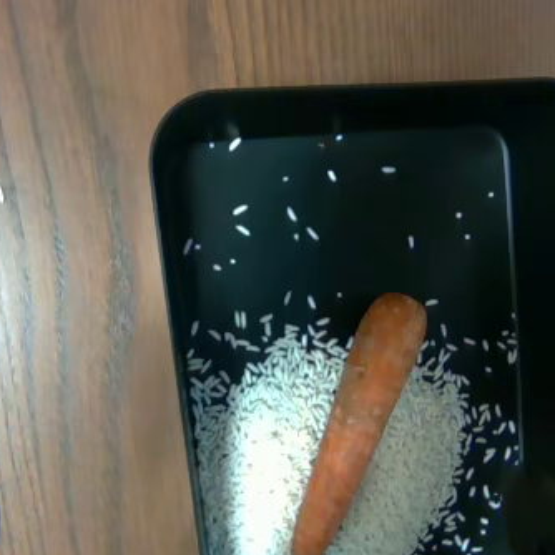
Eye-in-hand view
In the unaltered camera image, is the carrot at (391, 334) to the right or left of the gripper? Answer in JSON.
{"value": "right"}

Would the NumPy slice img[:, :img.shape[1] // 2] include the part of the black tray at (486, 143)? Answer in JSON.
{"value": "no"}

